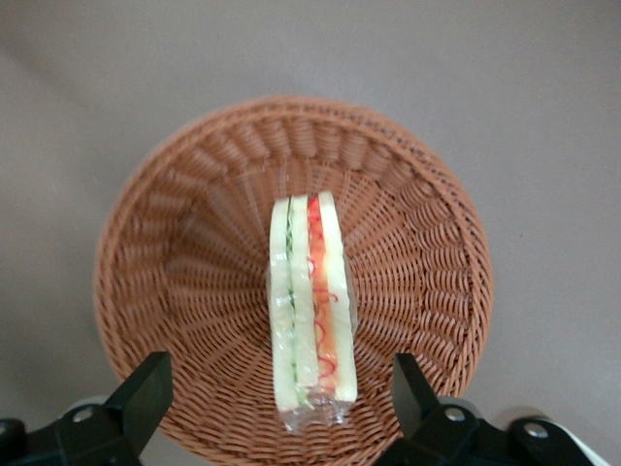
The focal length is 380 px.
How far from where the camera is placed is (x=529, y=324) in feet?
1.116

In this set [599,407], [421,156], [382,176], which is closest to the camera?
[421,156]

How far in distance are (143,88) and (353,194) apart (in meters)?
0.192

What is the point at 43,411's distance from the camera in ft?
1.122

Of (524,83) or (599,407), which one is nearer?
(524,83)

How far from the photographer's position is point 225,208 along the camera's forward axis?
31.3 cm

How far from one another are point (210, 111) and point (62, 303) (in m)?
0.212

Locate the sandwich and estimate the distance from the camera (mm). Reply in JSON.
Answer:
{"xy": [310, 311], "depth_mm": 231}

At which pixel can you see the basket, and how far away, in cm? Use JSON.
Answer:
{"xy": [175, 252], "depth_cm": 31.7}

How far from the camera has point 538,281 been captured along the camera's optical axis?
0.335 m

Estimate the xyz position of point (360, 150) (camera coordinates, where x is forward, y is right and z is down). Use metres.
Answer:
(0.279, 0.035, -0.065)

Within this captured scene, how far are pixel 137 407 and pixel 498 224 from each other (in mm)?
308

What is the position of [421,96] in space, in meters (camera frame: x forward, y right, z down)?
(0.310, 0.090, -0.117)

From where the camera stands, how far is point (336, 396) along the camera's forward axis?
21.0 cm

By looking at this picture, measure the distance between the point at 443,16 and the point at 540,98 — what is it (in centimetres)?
10.6

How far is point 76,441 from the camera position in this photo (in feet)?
0.307

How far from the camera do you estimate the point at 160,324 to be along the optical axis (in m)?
0.316

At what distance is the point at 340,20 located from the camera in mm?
301

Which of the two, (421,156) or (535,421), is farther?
(421,156)
